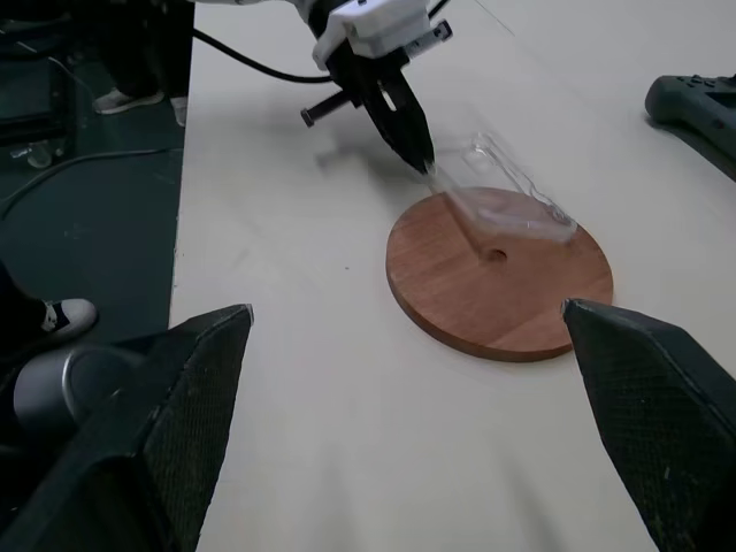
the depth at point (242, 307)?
9.7 cm
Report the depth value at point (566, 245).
29.3 cm
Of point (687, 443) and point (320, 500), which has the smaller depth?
Point (687, 443)
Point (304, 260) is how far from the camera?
29.4 cm
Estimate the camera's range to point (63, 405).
32.2 cm
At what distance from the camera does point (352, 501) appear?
19.9 cm
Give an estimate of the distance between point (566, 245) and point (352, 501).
20.5 cm
